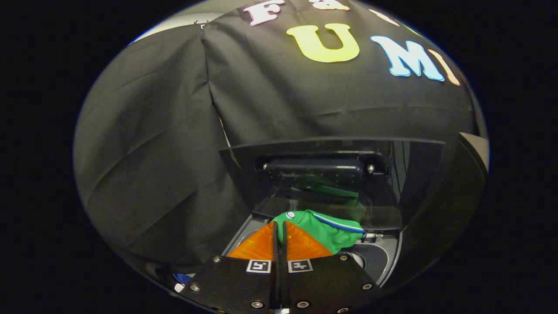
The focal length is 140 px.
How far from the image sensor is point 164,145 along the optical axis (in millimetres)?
458

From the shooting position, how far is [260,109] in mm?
618

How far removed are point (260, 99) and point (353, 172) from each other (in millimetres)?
588

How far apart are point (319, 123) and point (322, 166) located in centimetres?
48.6

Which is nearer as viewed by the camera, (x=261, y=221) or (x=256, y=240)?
(x=256, y=240)

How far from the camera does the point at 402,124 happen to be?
0.461 metres

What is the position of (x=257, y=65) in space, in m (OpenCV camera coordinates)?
(-0.118, -0.518, 0.508)

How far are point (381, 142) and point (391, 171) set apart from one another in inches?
2.01

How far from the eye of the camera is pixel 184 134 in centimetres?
51.9

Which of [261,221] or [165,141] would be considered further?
[165,141]

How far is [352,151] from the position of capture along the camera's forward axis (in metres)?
0.157

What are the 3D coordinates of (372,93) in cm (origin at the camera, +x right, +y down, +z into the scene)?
(38.9, -34.4, 45.3)

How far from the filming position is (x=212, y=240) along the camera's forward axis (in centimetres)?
65.6

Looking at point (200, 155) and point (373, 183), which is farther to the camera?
point (200, 155)

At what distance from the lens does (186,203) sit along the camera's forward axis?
0.560 metres

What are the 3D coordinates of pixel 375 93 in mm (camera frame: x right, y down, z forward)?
(401, -341, 450)

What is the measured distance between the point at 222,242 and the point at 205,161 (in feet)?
1.934

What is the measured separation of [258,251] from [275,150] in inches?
6.09

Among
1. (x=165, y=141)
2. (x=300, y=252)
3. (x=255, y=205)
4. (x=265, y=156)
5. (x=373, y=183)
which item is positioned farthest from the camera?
(x=165, y=141)

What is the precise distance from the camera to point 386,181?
0.521ft

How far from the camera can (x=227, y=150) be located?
248mm

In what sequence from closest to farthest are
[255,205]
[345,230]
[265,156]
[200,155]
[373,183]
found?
[345,230], [373,183], [265,156], [255,205], [200,155]

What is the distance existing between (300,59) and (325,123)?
0.368 metres
